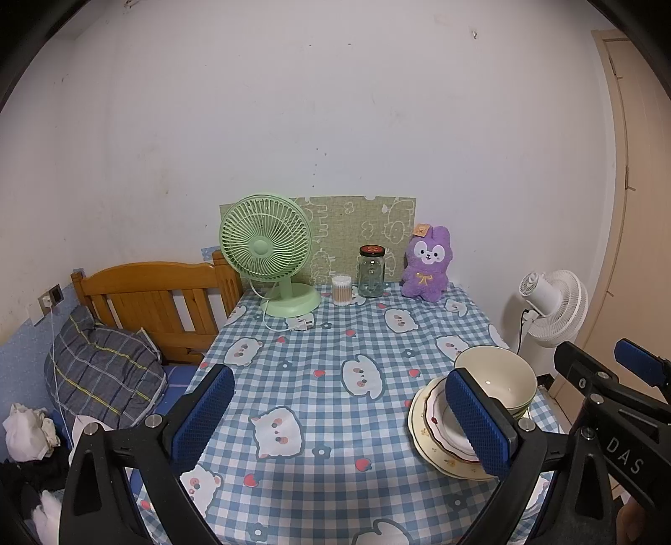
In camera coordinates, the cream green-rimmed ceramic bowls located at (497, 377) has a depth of 12 inches.
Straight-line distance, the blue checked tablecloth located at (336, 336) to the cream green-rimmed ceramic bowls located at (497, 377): 14 inches.
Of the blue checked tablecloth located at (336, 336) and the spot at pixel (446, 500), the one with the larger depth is the blue checked tablecloth located at (336, 336).
